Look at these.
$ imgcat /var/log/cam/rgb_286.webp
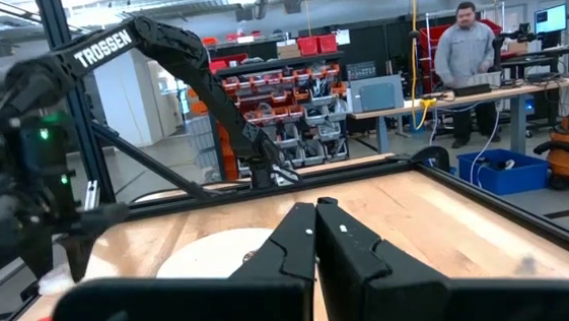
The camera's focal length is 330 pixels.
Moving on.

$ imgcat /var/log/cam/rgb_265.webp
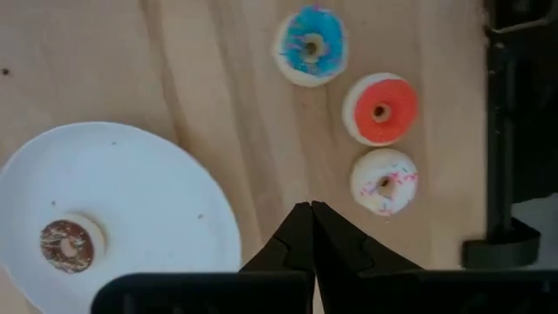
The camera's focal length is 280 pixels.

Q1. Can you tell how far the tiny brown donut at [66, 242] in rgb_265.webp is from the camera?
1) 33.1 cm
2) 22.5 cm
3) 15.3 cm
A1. 2

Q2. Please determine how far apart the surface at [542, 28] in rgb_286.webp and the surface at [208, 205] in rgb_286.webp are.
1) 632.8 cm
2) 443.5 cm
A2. 2

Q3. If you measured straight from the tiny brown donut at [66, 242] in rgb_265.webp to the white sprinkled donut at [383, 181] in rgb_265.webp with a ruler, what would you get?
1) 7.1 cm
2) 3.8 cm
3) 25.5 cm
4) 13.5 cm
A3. 3

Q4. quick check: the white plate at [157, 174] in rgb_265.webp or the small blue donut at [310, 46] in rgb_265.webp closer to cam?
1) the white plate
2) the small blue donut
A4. 2

